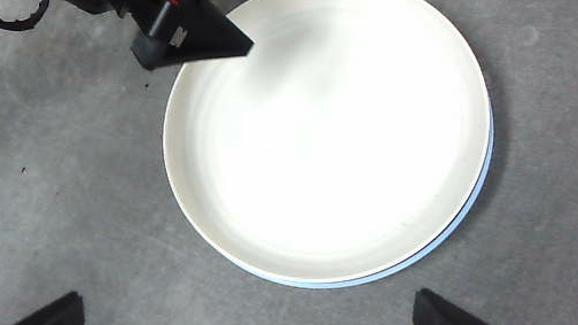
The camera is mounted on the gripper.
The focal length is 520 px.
How far apart sideways are the gripper tips and the blue plate located at [469, 200], and in what direction? Tell me briefly. 12.4 centimeters to the right to line up with the blue plate located at [469, 200].
The white plate located at [326, 128], relative to the gripper: left side or right side? Tell me briefly. The white plate located at [326, 128]? right.
